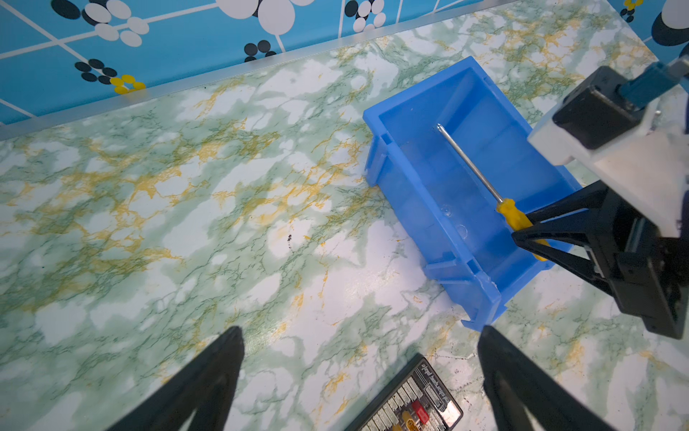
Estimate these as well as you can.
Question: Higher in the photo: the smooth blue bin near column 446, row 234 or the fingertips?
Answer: The smooth blue bin near column 446, row 234.

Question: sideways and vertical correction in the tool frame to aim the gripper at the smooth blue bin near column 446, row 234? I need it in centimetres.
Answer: right by 8.6, down by 3.2

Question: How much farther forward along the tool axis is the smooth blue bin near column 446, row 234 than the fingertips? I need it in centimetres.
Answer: 12.1

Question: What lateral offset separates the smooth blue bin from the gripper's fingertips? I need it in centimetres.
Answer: right by 8.6

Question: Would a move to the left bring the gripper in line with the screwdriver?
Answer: No.

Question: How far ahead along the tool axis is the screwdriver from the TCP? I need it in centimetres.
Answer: 13.6

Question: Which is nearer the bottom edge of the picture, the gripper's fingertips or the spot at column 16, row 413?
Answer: The spot at column 16, row 413.

